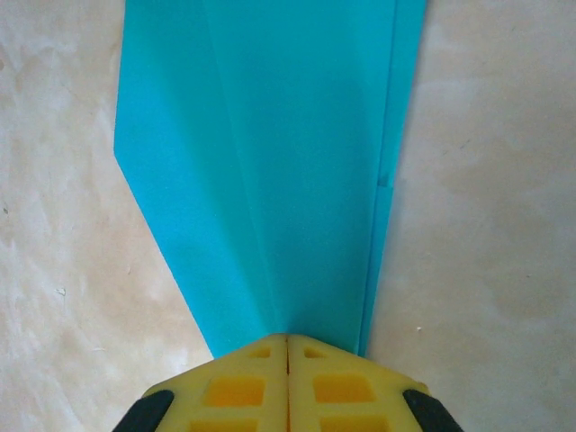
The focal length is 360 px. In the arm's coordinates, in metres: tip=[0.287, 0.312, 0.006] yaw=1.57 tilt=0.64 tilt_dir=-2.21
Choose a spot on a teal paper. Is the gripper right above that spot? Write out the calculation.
Teal paper: at (255, 117)
Where the gripper would land: (293, 351)
Error right in the picture ≈ -0.010 m
Error up in the picture ≈ 0.062 m
Picture right, in the arm's axes = (cos(yaw), sin(yaw)) = (cos(1.57), sin(1.57)) = (0.001, 1.000)
Picture up, in the arm's axes = (-sin(yaw), cos(yaw)) = (-1.000, 0.001)
Move = error right · picture right + error up · picture up = -0.010 · (0.001, 1.000) + 0.062 · (-1.000, 0.001) = (-0.062, -0.010) m
Target = tip + move = (0.287, 0.312) + (-0.062, -0.010) = (0.225, 0.302) m
Length of the move = √((-0.062)² + (-0.010)²) = 0.063 m
Lined up (within 0.02 m)? 0.063 ≥ 0.02, so no
